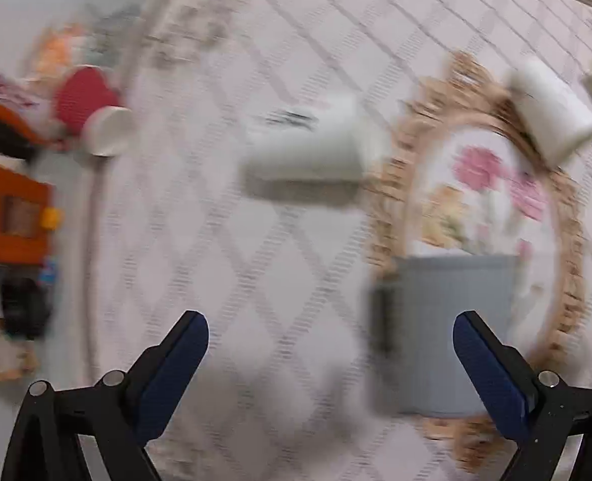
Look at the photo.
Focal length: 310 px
**Question:** From where the camera stands, is the point at column 224, row 42 or the point at column 256, row 333 closer?
**Answer:** the point at column 256, row 333

**Question:** which is nearer, the point at column 102, row 50 or the point at column 199, row 451
**Answer:** the point at column 199, row 451

**Question:** farther from camera: the point at column 147, row 178 than the point at column 554, row 145? Answer yes or no.
**Answer:** yes

**Question:** Would you say the point at column 578, row 133 sits under 9 cm away from the camera? Answer yes or no.
**Answer:** no

**Question:** Calculate the distance from the point at column 256, row 333 to the point at column 224, row 42.
**Answer:** 32 cm

